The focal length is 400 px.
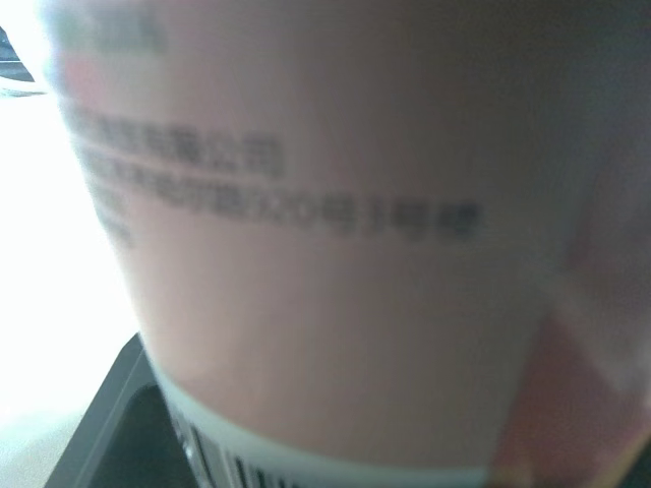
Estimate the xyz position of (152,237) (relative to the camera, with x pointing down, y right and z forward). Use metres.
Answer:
(-0.001, -0.029, 0.068)

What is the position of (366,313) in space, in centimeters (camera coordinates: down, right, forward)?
(1.1, 0.6, 6.2)

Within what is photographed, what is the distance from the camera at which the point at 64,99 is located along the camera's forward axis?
68mm

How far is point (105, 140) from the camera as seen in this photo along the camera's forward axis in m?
0.065

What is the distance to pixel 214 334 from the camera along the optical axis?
71mm

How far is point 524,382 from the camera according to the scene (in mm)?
75

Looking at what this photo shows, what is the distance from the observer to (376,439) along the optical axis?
7.1cm

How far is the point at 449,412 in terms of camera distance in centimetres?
6.9

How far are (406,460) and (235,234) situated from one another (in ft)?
0.164

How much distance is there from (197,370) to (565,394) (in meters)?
0.071

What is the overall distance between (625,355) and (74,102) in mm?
111

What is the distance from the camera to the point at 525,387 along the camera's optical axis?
0.075 m

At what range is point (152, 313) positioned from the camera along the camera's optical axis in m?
0.077

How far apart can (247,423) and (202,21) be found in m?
0.068

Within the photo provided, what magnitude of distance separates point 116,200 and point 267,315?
0.108 ft

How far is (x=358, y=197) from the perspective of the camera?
56mm

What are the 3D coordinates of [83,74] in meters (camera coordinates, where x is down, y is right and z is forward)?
(-0.026, -0.038, 0.063)

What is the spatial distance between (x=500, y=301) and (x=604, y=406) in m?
0.029
